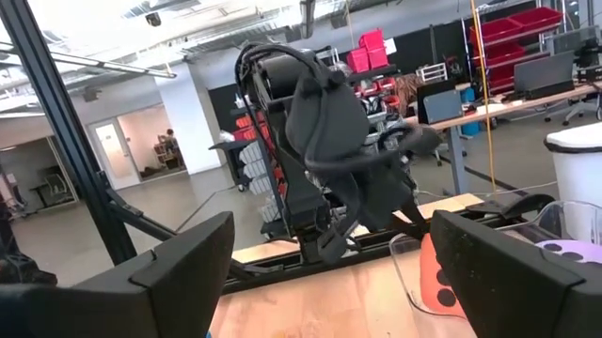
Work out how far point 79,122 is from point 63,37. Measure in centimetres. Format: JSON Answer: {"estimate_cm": 429.6}
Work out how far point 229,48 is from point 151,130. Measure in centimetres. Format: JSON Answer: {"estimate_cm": 183.9}
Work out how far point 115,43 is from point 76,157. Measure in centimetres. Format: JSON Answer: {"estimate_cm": 452.0}
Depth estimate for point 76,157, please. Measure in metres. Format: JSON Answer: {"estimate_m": 0.532}
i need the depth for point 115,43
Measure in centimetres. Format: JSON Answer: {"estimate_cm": 411.0}
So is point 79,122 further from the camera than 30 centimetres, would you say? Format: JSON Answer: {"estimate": true}
